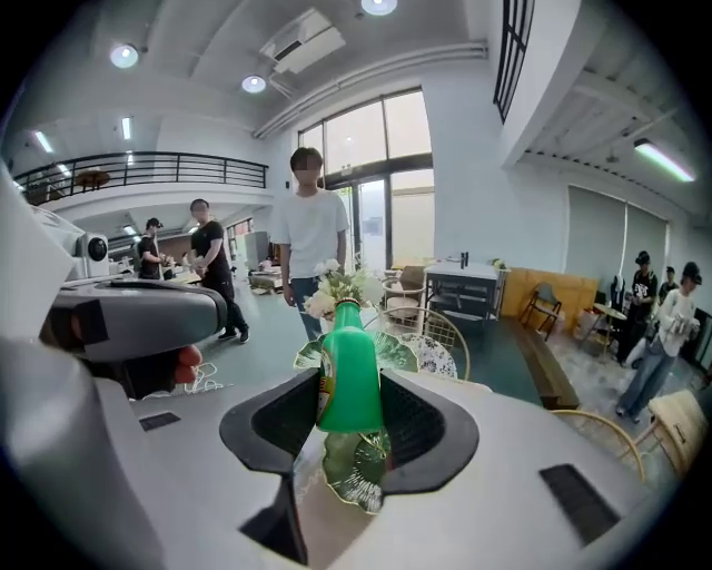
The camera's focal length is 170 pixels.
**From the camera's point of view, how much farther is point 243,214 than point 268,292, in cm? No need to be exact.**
148

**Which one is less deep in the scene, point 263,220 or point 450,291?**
point 450,291

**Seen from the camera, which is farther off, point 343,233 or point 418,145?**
point 418,145

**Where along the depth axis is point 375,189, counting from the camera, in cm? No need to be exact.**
330

